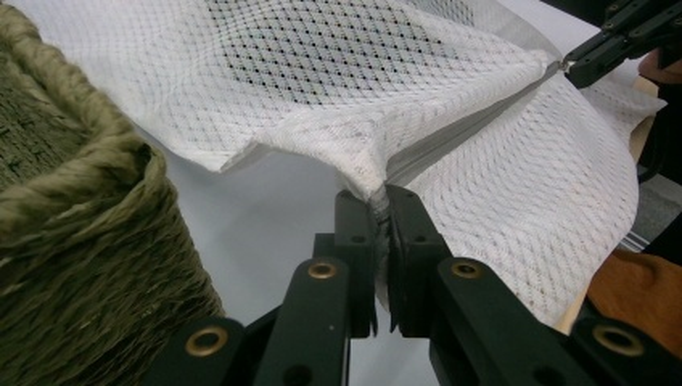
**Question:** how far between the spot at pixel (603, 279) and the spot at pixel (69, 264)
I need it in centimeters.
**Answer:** ~37.3 cm

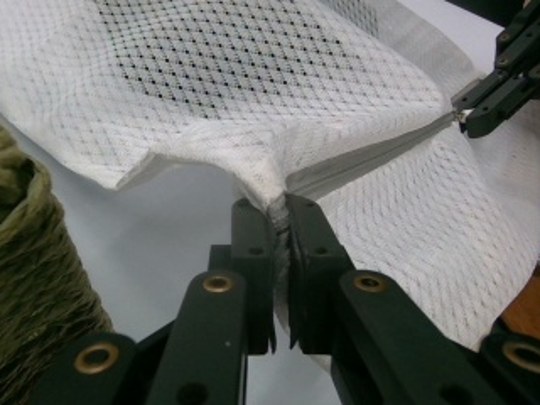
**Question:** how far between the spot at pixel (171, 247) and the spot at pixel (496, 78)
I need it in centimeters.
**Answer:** ~23.7 cm

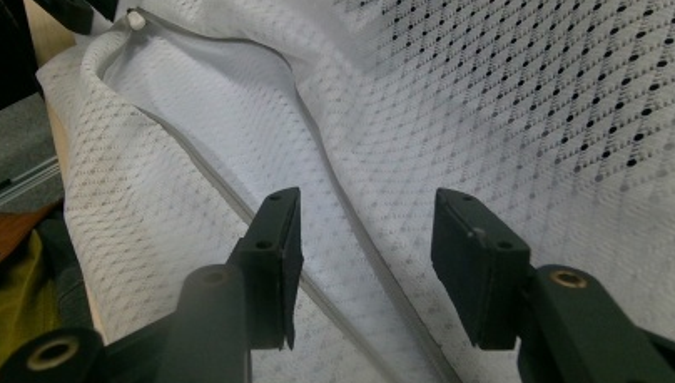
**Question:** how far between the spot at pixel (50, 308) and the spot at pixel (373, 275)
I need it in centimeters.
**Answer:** ~23.6 cm

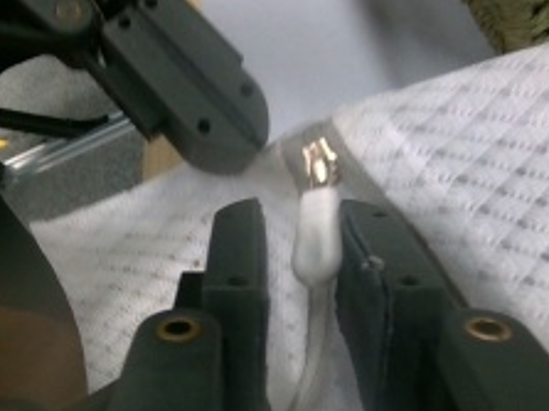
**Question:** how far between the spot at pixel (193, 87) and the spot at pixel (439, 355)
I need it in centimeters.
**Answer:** ~7.9 cm

